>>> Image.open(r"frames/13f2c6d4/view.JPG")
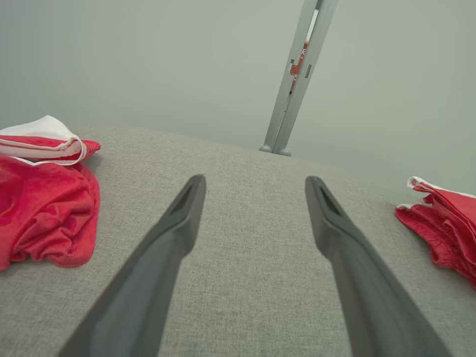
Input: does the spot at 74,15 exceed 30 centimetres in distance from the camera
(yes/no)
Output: Yes.
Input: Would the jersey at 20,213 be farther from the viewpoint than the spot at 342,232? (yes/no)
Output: Yes.
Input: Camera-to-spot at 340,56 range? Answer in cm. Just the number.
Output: 62.4
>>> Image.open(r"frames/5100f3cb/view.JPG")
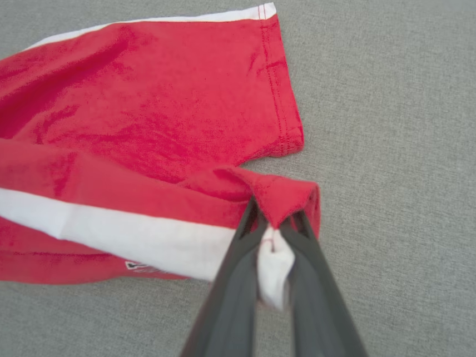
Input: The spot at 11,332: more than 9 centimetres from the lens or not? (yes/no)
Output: Yes.
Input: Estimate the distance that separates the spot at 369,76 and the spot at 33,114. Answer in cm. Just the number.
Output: 28.5
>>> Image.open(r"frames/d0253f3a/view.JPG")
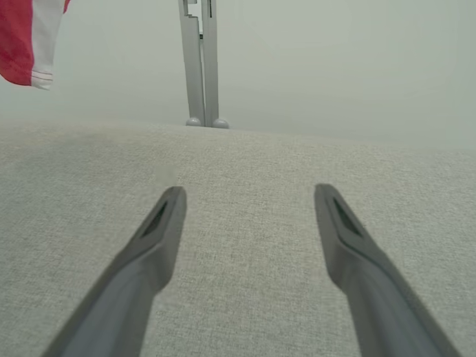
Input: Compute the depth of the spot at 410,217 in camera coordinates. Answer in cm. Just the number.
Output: 28.2
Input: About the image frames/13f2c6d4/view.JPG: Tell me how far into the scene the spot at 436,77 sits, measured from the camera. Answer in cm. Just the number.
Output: 65.4
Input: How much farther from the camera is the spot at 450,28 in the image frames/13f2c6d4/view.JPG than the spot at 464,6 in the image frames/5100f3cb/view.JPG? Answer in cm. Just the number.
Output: 31.8
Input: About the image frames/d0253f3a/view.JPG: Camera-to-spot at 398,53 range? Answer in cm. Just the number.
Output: 64.1
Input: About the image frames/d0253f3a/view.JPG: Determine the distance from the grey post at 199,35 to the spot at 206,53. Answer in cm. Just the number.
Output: 4.1
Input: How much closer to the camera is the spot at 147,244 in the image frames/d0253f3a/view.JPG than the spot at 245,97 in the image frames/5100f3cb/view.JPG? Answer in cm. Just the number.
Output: 14.4
